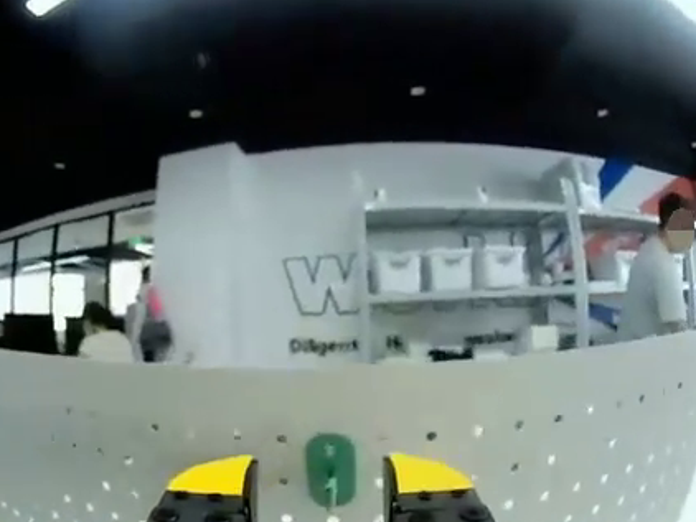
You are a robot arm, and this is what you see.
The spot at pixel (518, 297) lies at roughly 249.3 cm from the camera.
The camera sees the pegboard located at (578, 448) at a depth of 15.5 cm.
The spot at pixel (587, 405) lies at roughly 15.9 cm from the camera.
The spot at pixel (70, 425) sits 16.1 cm from the camera.
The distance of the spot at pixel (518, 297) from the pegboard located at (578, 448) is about 262.8 cm.
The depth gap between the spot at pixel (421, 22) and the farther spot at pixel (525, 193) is 98.0 cm.
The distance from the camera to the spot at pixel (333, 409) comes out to 16.3 cm.
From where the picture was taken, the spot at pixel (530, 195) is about 270.9 cm away.
